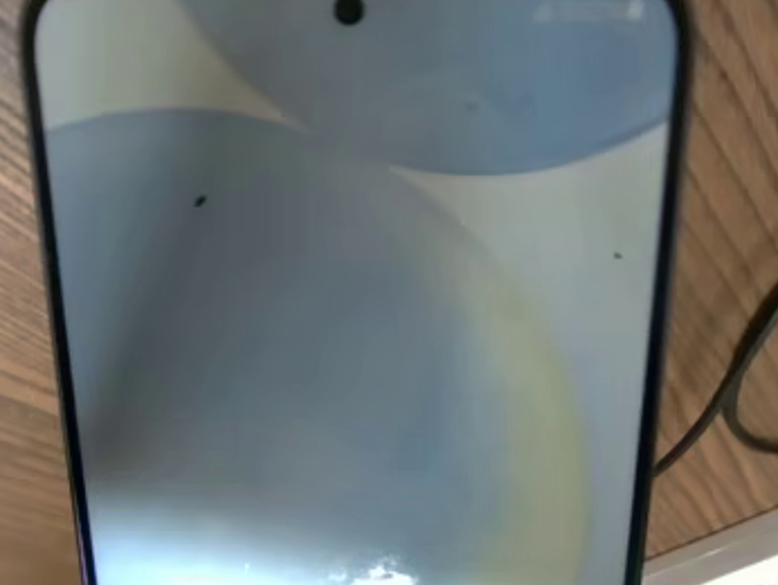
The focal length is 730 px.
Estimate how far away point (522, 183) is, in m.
0.08
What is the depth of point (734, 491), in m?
0.36
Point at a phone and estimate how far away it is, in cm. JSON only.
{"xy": [356, 156], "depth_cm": 7.6}
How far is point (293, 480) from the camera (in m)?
0.09
